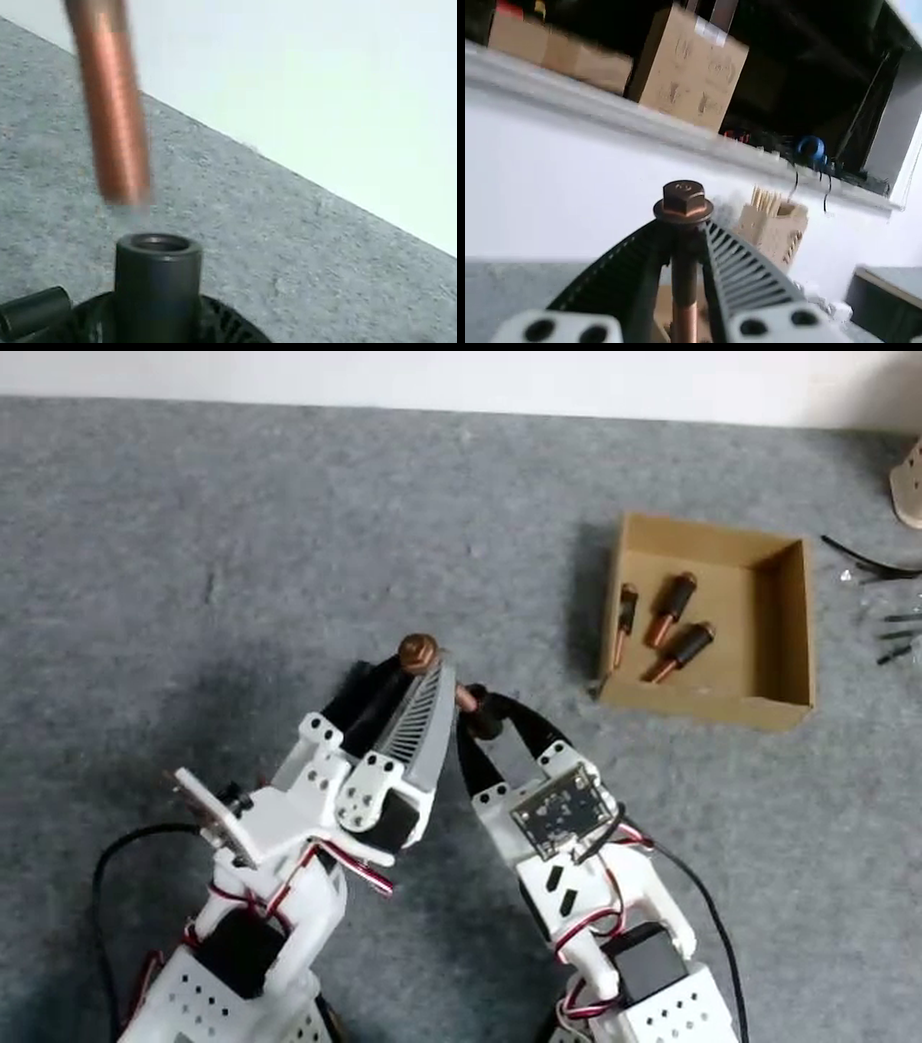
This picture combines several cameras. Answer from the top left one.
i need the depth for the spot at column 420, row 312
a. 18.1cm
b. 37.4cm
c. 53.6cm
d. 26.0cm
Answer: b
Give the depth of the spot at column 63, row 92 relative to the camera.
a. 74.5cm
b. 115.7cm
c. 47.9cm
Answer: c
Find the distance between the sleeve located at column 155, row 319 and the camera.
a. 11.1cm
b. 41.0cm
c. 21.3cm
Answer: a
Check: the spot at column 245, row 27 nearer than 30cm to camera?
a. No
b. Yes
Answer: a
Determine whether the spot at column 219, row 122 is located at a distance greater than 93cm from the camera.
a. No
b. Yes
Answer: a
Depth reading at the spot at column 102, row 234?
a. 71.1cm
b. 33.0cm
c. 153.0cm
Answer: b
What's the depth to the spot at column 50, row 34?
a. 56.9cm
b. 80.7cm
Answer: a
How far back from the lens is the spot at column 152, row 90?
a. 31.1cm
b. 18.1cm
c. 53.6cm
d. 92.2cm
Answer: c
